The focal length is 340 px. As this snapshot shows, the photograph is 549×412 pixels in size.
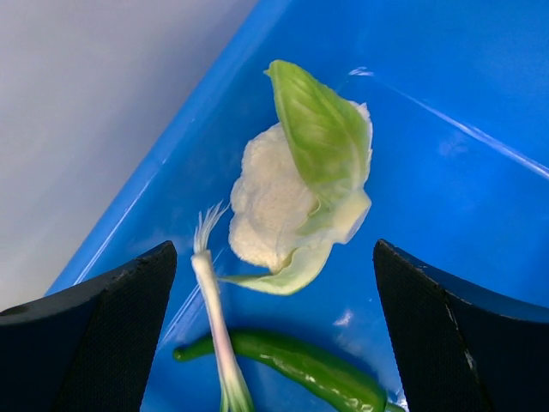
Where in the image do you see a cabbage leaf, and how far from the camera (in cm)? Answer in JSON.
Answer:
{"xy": [322, 127], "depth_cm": 17.5}

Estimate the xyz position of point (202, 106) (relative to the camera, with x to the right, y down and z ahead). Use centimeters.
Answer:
(-4.0, -5.4, 17.8)

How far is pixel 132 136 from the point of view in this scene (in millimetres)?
220

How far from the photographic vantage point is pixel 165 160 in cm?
17.8

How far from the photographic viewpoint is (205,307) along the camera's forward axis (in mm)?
277

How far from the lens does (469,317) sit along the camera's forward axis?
76mm

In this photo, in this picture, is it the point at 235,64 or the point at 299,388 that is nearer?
the point at 235,64

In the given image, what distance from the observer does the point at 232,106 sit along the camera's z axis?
0.623ft

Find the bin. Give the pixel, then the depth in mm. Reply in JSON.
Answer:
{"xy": [446, 77], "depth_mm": 247}

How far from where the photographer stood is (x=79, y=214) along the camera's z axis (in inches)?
9.16

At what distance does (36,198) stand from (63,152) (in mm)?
34

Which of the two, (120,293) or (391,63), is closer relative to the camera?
(120,293)

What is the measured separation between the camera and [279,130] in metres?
0.20

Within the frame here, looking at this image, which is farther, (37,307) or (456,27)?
(456,27)

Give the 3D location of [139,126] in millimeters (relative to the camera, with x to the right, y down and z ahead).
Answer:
(-91, -54, 219)

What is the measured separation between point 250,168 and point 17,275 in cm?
18.3

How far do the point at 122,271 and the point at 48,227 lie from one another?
0.504 ft

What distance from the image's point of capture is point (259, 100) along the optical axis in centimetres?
20.8

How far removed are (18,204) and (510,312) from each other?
0.24m
